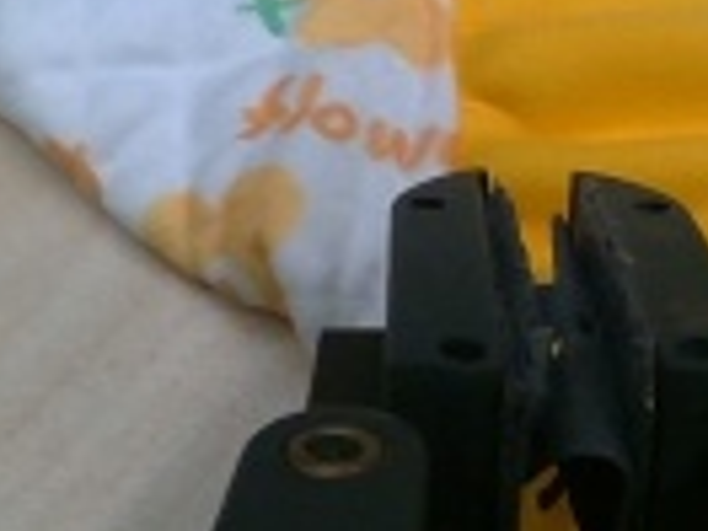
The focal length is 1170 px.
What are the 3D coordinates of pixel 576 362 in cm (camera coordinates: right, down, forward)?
(1.7, 0.7, 8.9)

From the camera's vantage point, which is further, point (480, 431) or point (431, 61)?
point (431, 61)

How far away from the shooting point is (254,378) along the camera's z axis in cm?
12.9

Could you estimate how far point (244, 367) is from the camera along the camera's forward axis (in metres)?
0.130

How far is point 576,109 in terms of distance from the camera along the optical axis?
0.126 meters

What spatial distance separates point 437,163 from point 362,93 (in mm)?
18

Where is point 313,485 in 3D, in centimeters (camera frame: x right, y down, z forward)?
(-0.2, 1.3, 6.9)

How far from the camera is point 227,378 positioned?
0.130m

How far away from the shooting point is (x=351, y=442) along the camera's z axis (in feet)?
0.241

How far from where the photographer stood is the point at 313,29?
0.471 ft

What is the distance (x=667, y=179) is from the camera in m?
0.115

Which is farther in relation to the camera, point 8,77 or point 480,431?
point 8,77

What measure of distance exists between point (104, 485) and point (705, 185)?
69 mm

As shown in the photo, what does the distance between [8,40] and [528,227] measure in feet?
0.233

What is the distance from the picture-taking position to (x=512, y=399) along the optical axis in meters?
0.080

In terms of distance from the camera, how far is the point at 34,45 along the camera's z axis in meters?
0.145

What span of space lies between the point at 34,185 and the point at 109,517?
42 mm

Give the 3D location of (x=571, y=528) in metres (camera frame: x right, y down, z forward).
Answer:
(0.017, 0.020, 0.089)

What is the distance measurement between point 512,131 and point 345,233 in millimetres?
21
